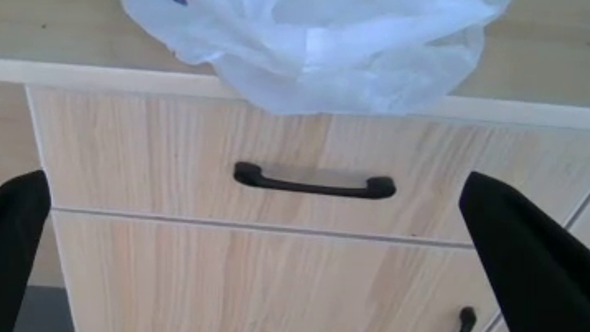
Farther one, the cabinet drawer at [187, 149] or the spot at [389, 90]?
Answer: The cabinet drawer at [187, 149].
depth check: the spot at [19, 53] vs the spot at [430, 298], which is farther
Answer: The spot at [430, 298].
What distance is the spot at [352, 2] from the camera at, in cm?
Answer: 32.0 centimetres.
The spot at [303, 45] — depth, in cm?
Answer: 30.8 centimetres.
Could you work out the distance between the cabinet drawer at [187, 149] and the spot at [38, 301], in cm?
Answer: 97.3 centimetres.
In three-dimensional space, how far apart are the spot at [430, 298] and the spot at [475, 311], in cm?
Answer: 5.3 centimetres.
Determine whether the spot at [38, 301] is located at a distance greater than 200 centimetres from the camera. Yes or no?
Answer: No.
How far into the scene is the spot at [475, 311], counting from the camera, in cm?
Answer: 56.6 centimetres.
